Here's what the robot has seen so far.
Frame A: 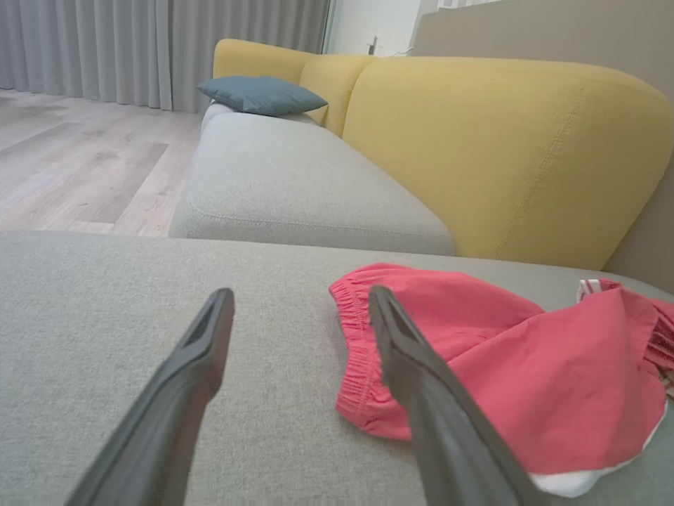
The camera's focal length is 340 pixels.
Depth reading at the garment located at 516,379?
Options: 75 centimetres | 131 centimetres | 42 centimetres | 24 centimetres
24 centimetres
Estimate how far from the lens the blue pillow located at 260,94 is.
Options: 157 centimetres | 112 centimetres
157 centimetres
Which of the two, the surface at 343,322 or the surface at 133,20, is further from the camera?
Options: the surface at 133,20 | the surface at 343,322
the surface at 133,20
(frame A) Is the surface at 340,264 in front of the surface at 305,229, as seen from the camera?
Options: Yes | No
Yes
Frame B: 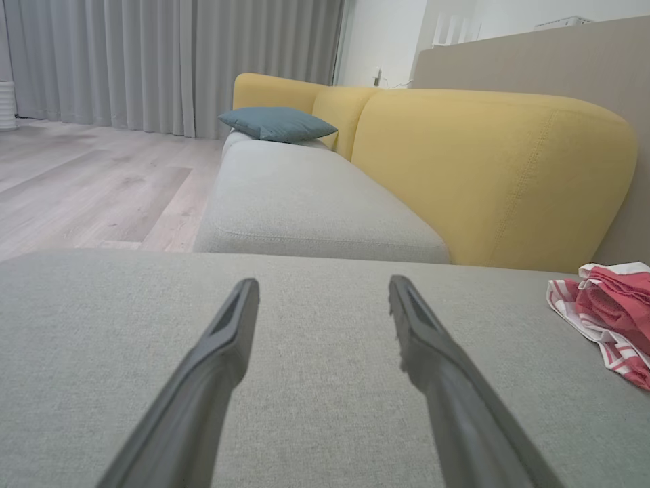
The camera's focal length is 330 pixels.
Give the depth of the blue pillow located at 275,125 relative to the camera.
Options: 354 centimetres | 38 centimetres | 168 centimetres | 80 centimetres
168 centimetres
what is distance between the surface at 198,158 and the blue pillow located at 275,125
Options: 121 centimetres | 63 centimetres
121 centimetres
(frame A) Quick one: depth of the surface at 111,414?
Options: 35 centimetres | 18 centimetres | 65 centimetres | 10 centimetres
18 centimetres
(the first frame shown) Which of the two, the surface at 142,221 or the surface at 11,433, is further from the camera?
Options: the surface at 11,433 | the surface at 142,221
the surface at 142,221
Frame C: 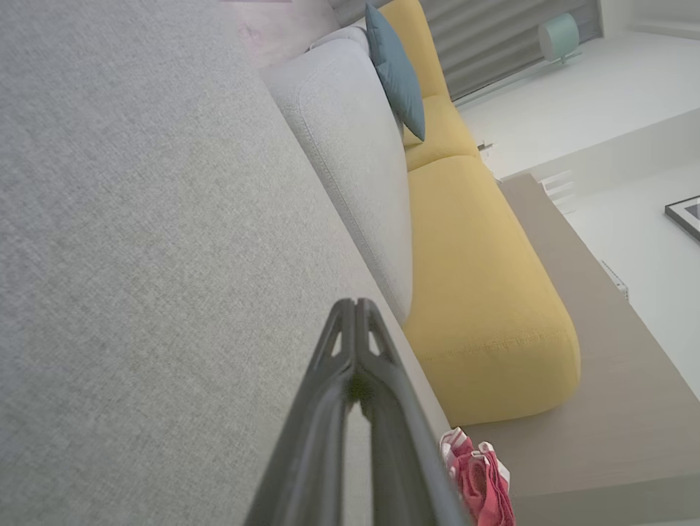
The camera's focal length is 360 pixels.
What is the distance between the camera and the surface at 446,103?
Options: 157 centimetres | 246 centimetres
246 centimetres
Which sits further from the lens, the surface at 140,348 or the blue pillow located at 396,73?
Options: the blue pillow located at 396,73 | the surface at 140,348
the blue pillow located at 396,73
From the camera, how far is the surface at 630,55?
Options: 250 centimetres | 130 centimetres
250 centimetres
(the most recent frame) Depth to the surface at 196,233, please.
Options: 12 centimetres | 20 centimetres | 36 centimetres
20 centimetres
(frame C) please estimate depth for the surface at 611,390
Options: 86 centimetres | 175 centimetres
86 centimetres
